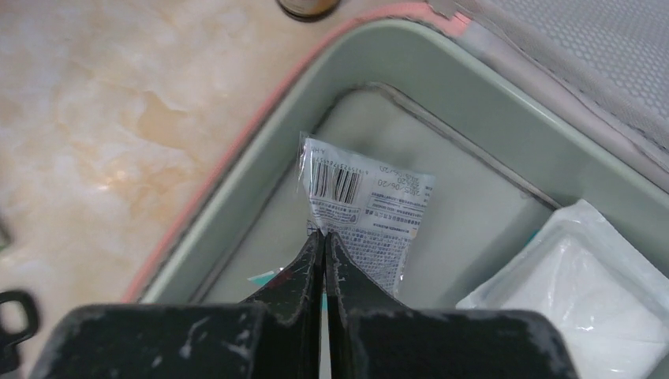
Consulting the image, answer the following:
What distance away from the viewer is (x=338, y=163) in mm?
142

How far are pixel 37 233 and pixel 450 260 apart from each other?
0.849 feet

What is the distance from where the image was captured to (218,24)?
0.707ft

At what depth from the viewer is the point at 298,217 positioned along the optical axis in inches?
8.18

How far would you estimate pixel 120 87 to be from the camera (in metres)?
0.214

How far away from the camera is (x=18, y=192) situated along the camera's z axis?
213 millimetres

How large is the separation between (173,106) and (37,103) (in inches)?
3.42

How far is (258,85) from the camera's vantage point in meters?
0.215

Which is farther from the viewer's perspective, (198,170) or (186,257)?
(198,170)

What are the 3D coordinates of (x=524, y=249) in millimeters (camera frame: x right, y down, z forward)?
(104, 32, 187)

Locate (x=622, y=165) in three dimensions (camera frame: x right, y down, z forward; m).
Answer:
(0.118, -0.011, 0.138)

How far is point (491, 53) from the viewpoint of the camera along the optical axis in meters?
0.135

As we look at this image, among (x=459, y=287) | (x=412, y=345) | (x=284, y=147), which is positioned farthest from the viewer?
(x=459, y=287)

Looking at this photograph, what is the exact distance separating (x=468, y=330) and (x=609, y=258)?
197 mm

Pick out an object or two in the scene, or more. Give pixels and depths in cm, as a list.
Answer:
- white gauze pack [568,293]: 17.6 cm
- printed sachet [367,205]: 15.3 cm

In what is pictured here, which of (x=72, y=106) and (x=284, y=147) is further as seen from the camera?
(x=72, y=106)

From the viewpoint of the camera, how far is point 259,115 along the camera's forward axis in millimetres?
135

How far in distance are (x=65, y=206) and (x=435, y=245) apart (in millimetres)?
233
